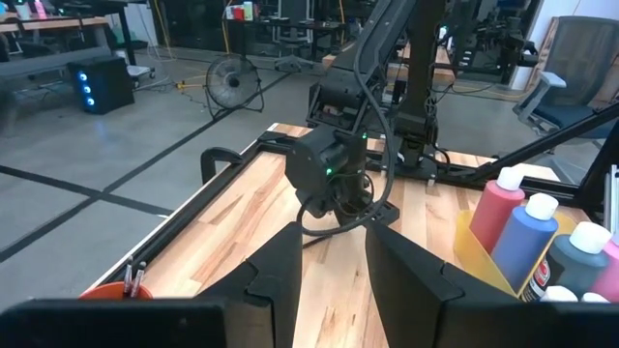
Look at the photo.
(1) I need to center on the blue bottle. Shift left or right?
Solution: Confirmed: right.
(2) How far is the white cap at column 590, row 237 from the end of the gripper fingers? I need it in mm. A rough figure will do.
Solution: Something like 357 mm.
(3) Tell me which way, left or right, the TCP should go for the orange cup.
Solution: It's left for the orange cup.
